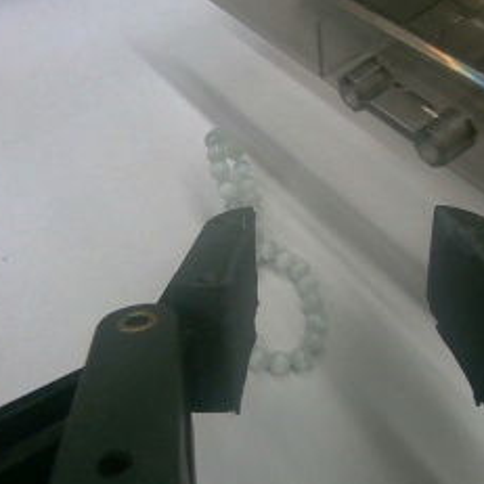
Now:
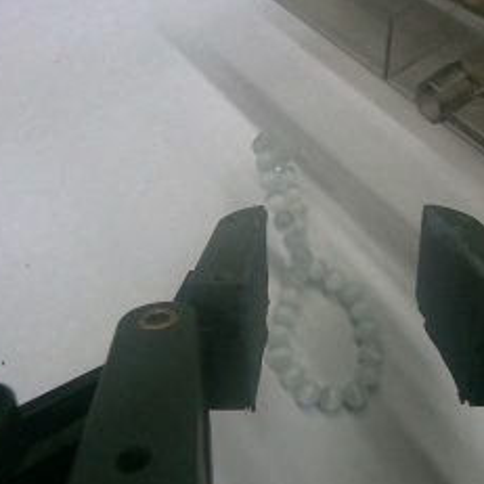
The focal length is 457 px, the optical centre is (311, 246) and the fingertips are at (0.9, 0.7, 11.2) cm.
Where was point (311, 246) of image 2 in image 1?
[263, 231]
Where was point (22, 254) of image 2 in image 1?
[0, 249]
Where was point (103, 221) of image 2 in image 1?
[76, 216]
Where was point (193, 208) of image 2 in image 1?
[159, 202]
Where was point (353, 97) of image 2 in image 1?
[305, 97]
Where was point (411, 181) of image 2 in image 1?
[359, 170]
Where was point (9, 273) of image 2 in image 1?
out of view
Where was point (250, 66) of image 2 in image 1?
[211, 73]
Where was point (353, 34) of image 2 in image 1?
[299, 39]
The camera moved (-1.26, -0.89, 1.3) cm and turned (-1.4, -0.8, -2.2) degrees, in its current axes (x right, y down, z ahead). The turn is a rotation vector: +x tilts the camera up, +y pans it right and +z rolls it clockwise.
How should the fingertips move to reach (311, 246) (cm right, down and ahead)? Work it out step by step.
Same point in image 1: (263, 231)
Lens distortion: small
Without the rotation = (263, 231) rotated by (1.4, 0.8, 2.2) degrees = (270, 218)
Parallax in x = 270 − 311 = -41 px
Pixels from centre = 270 − 311 = -41 px
Depth = (focal length × move right − pixels from centre × move ahead) / parallax = (457 × (-1.26) − (-41) × 1.3) / (-41) = (-575.82 − (-53.3)) / (-41) = -522.52 / (-41) = 12.7 cm
Right of the camera = (x − centre x) × depth / focal length = (311 − 311) × 12.7 / 457 = 0.0 cm
Down from the camera = (y − centre y) × depth / focal length = (246 − 246) × 12.7 / 457 = 0.0 cm
From the fingertips = (right, down, depth) − fingertips = (0.0, 0.0, 12.7) − (0.9, 0.7, 11.2) = (-0.9, -0.7, 1.5) cm
Between the fingers? no
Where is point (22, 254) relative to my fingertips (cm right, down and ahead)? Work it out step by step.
Same point in image 1: (0, 249)
Lens distortion: small
Without the rotation = (0, 249) rotated by (1.4, 0.8, 2.2) degrees = (9, 226)
Parallax in y = 226 − 254 = -28 px
Pixels from centre = 226 − 246 = -20 px
Depth = (focal length × move down − pixels from centre × move ahead) / parallax = (457 × (-0.89) − (-20) × 1.3) / (-28) = (-406.73 − (-26)) / (-28) = -380.73 / (-28) = 13.6 cm
Right of the camera = (x − centre x) × depth / focal length = (22 − 311) × 13.6 / 457 = -8.6 cm
Down from the camera = (y − centre y) × depth / focal length = (254 − 246) × 13.6 / 457 = 0.2 cm
From the fingertips = (right, down, depth) − fingertips = (-8.6, 0.2, 13.6) − (0.9, 0.7, 11.2) = (-9.5, -0.5, 2.4) cm
Between the fingers? no
